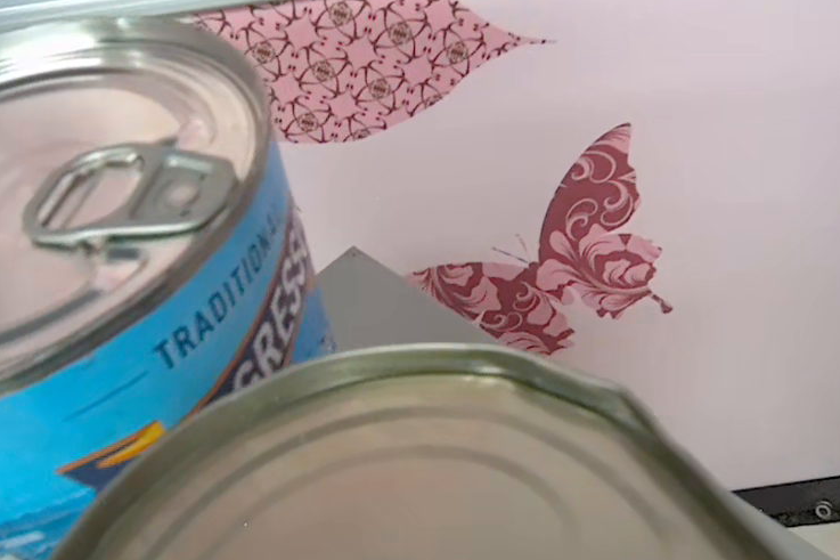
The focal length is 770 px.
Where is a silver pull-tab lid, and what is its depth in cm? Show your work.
Pixel: (179, 181)
Endpoints: (24, 210), (235, 175)
Span in the image = √((235 - 24)² + (210 - 175)²) = 214 px
Actual span ≈ 3.2 cm
Depth = focal length · actual span / span in the image = 770 · 3.2 / 214 = 11.5 cm
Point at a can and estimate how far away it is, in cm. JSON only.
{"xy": [11, 267], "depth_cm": 10.5}
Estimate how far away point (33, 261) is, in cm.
10.5
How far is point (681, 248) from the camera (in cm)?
45.7
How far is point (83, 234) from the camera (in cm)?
10.8
